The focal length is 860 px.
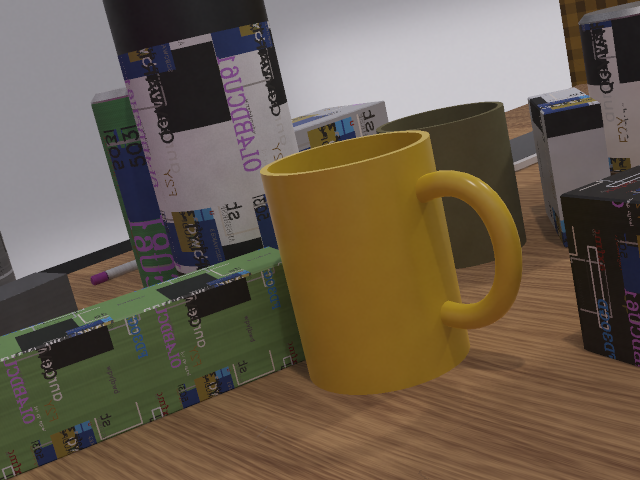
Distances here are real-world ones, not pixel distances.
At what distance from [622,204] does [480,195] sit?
49 millimetres

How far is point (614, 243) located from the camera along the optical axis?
0.985ft

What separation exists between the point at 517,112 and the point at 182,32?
655 millimetres

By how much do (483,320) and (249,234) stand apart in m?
0.131

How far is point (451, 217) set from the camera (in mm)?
460

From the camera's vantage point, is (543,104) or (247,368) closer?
(247,368)

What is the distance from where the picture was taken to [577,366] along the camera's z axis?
0.321 meters

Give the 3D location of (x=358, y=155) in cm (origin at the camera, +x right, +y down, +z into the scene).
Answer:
(1.7, -3.8, 38.1)

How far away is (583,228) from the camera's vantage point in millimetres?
312

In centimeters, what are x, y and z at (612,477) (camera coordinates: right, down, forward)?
(8.5, 6.9, 24.8)

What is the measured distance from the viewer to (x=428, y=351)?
0.336 m

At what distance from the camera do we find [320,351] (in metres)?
0.345

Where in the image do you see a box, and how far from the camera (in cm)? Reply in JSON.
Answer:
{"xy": [567, 146], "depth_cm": 44.6}

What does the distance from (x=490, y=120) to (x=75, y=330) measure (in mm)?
241

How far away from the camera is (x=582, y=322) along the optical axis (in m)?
0.328

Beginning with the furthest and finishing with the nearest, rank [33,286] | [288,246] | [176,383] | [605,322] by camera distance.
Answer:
[33,286], [176,383], [288,246], [605,322]

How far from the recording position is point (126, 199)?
18.67 inches
